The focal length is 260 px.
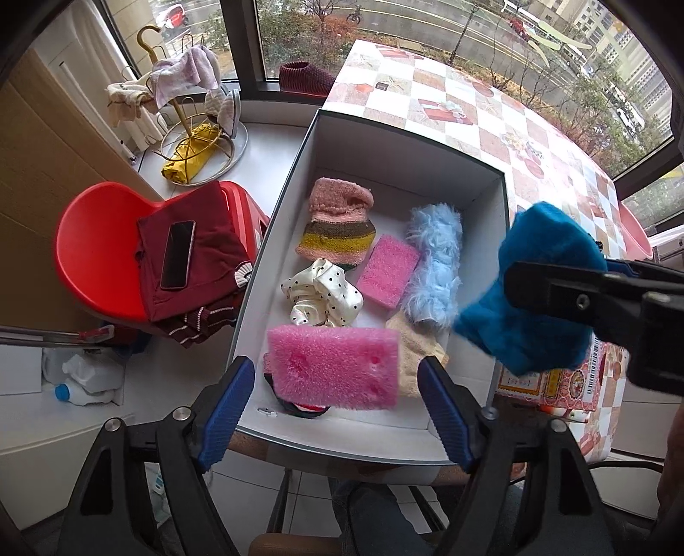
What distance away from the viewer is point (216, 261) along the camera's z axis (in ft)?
1.68

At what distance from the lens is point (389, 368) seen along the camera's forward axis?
10.0cm

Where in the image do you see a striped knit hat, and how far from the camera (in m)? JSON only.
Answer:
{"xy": [338, 227], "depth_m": 0.243}

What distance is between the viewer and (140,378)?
0.74 meters

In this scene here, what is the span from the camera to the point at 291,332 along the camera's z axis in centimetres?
10.0

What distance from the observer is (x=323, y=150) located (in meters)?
0.27

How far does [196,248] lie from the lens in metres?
0.52

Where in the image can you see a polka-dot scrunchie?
(321,295)

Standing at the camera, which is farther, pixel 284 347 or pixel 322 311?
pixel 322 311

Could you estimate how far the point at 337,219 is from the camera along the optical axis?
247 mm

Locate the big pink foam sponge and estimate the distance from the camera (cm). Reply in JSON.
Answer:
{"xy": [336, 370], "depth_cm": 10.0}

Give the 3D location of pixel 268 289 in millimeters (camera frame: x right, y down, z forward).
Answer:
(-61, -2, 237)

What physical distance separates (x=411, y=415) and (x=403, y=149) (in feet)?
0.93

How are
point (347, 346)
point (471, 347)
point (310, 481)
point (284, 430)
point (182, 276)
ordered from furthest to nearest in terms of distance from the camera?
point (310, 481) → point (182, 276) → point (471, 347) → point (284, 430) → point (347, 346)

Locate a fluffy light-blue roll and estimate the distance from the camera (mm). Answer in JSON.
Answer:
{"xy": [434, 265], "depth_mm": 246}

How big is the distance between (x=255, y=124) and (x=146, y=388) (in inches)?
46.14

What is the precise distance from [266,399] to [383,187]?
0.28 m

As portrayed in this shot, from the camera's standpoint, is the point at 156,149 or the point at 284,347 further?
the point at 156,149

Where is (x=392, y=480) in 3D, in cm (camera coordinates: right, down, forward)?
(6.6, 21.5, 23.9)

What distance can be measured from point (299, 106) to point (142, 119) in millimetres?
708

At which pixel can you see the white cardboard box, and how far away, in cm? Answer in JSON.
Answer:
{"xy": [402, 163], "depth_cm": 25.8}

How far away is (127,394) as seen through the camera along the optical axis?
0.72 metres
